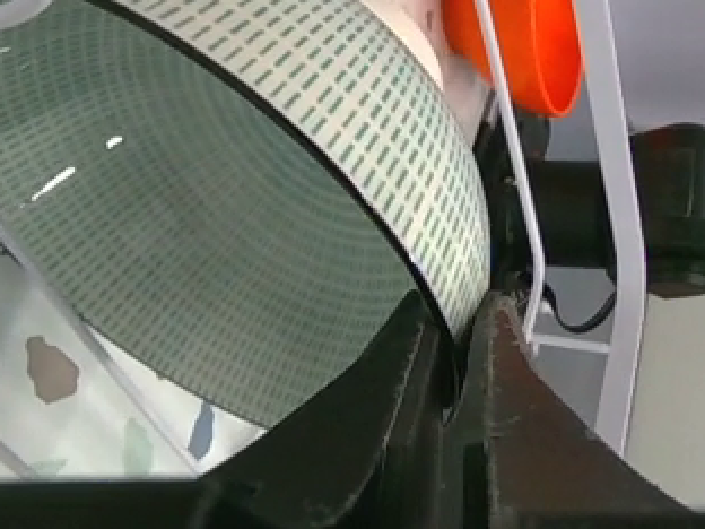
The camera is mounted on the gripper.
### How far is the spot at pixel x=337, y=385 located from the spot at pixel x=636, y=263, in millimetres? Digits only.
240

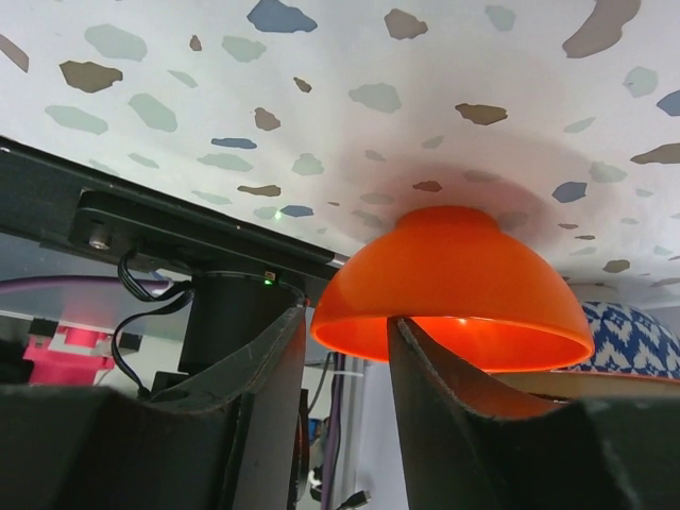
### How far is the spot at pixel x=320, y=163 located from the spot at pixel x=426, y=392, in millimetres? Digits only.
105

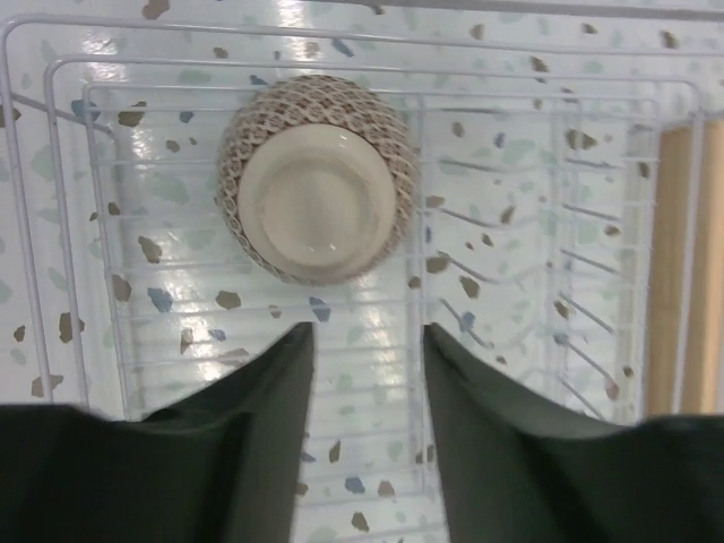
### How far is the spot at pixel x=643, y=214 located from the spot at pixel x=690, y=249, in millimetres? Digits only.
48

